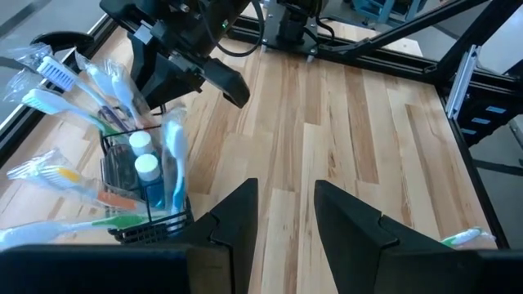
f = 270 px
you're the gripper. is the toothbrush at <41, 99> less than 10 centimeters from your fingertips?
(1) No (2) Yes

(1)

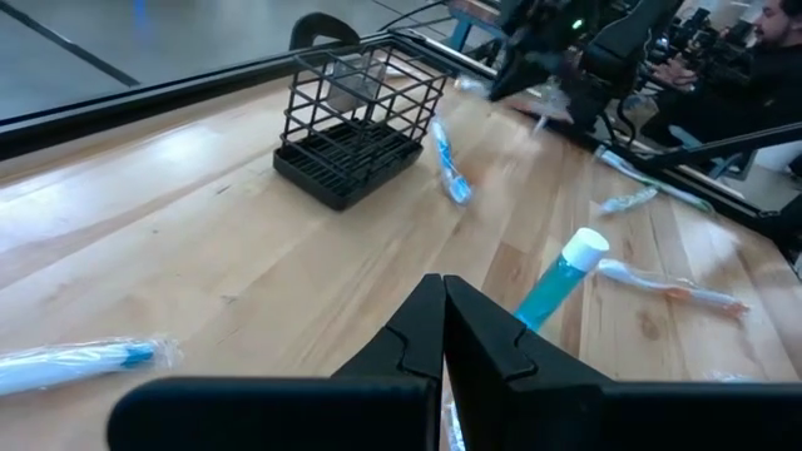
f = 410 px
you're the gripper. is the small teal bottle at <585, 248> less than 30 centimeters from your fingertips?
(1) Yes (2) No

(1)

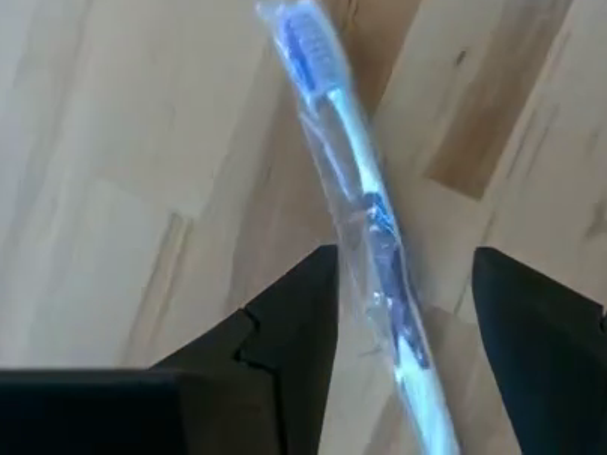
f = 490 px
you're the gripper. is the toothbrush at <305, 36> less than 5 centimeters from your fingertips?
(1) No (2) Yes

(1)

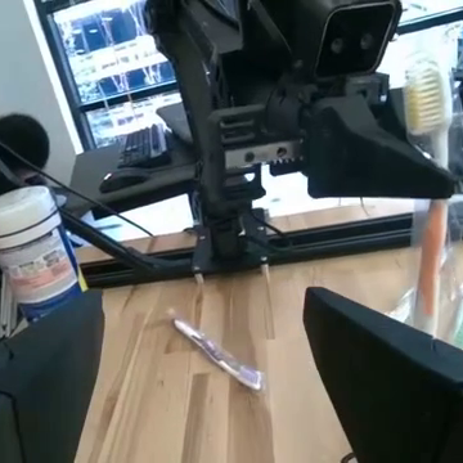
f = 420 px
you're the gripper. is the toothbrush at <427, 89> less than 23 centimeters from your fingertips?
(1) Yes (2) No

(1)

